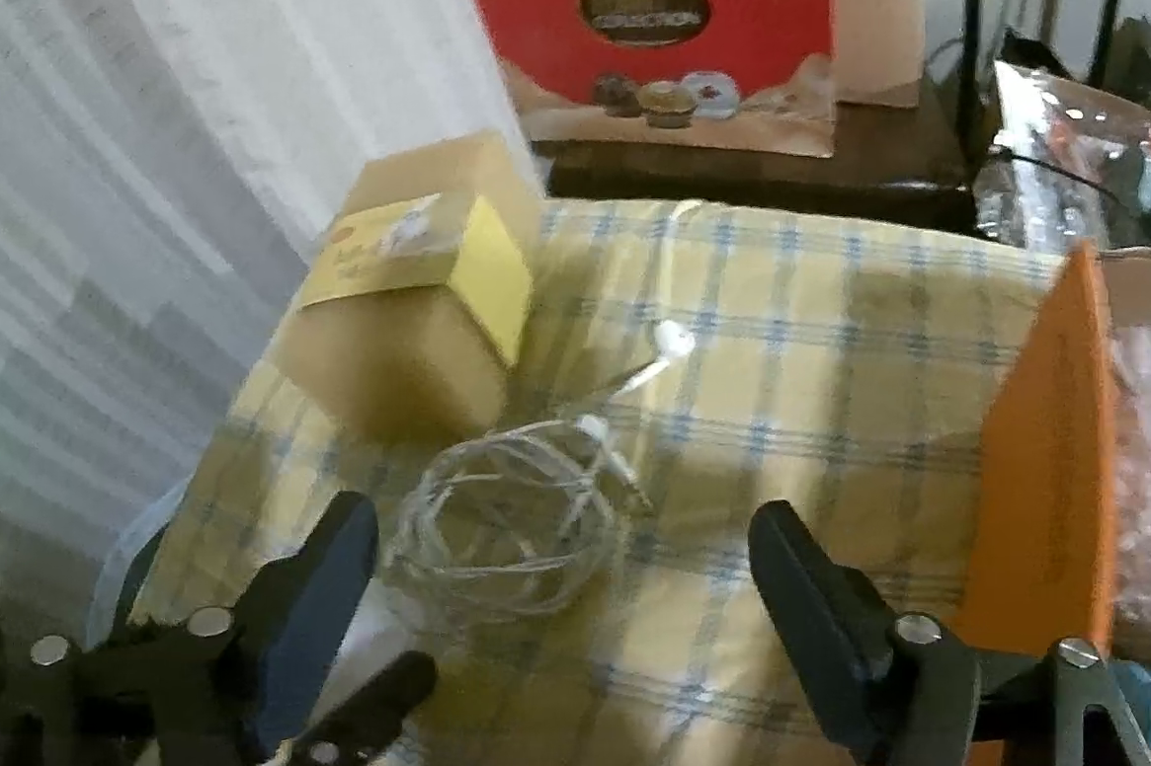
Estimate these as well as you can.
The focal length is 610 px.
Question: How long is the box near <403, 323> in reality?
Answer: Approx. 14 centimetres.

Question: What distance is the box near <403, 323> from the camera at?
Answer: Approx. 20 centimetres.

